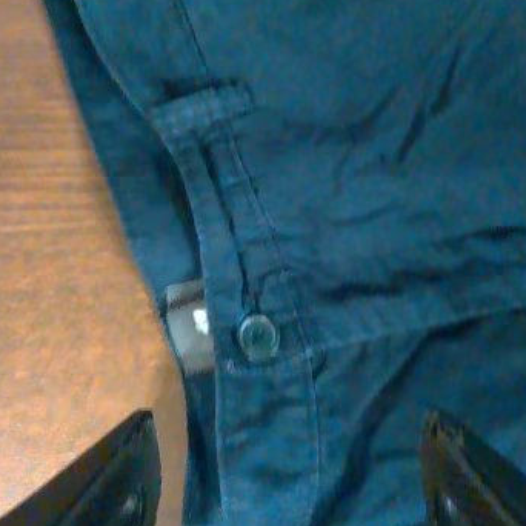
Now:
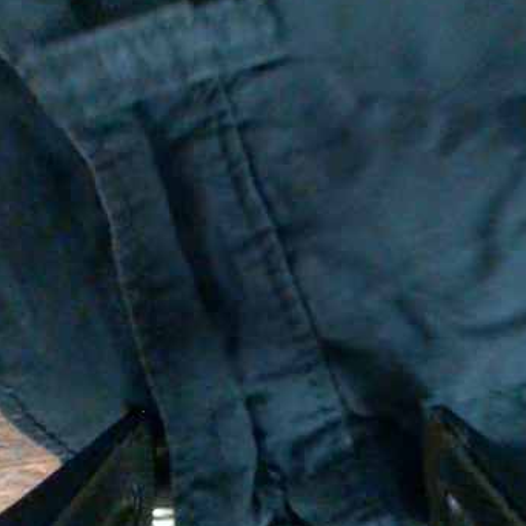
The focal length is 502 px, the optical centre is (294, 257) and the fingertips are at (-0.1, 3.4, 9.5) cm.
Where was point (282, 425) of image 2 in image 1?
[253, 268]
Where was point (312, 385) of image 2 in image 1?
[267, 249]
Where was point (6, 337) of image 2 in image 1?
[144, 238]
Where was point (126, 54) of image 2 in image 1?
[189, 108]
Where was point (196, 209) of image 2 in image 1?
[216, 170]
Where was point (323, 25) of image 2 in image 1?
[270, 95]
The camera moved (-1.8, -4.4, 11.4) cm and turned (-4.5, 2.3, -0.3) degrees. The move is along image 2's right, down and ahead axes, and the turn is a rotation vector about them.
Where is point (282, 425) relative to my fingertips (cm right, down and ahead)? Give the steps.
In image 1: (253, 268)
Lens distortion: small
Without the rotation = (253, 268) rotated by (4.5, -2.3, 0.3) degrees = (233, 228)
Parallax in y = 228 - 425 = -197 px
Pixels from centre = 228 - 257 = -29 px
Depth = (focal length * move down - pixels from centre * move ahead) / parallax = (502 * (-4.4) - (-29) * 11.4) / (-197) = (-2208.8 - (-330.6)) / (-197) = -1878.2 / (-197) = 9.5 cm
Right of the camera = (x - centre x) * depth / focal length = (282 - 294) * 9.5 / 502 = -0.2 cm
Down from the camera = (y - centre y) * depth / focal length = (425 - 257) * 9.5 / 502 = 3.2 cm
Offset = (right, down, depth) - fingertips = (-0.2, 3.2, 9.5) - (-0.1, 3.4, 9.5) = (-0.1, -0.2, 0.0) cm
Between the fingers? yes
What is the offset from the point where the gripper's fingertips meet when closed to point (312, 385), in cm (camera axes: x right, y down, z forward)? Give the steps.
In image 1: (267, 249)
Lens distortion: small
Without the rotation = (267, 249) rotated by (4.5, -2.3, 0.3) degrees = (247, 209)
Parallax in y = 209 - 385 = -176 px
Pixels from centre = 209 - 257 = -48 px
Depth = (focal length * move down - pixels from centre * move ahead) / parallax = (502 * (-4.4) - (-48) * 11.4) / (-176) = (-2208.8 - (-547.2)) / (-176) = -1661.6 / (-176) = 9.4 cm
Right of the camera = (x - centre x) * depth / focal length = (312 - 294) * 9.4 / 502 = 0.3 cm
Down from the camera = (y - centre y) * depth / focal length = (385 - 257) * 9.4 / 502 = 2.4 cm
Offset = (right, down, depth) - fingertips = (0.3, 2.4, 9.4) - (-0.1, 3.4, 9.5) = (0.4, -1.0, -0.1) cm
Between the fingers? yes
